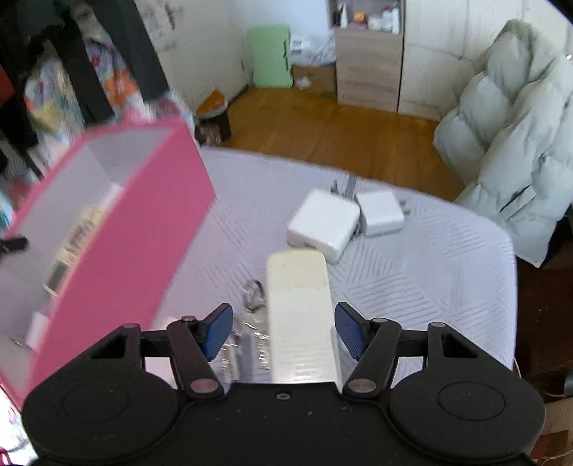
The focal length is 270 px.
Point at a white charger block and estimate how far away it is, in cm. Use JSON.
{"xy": [325, 222], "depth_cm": 24.1}
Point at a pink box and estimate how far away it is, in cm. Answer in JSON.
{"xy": [146, 172], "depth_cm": 19.4}
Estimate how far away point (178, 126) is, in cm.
22.1
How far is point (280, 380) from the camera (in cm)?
16.7
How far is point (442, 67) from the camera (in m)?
1.205
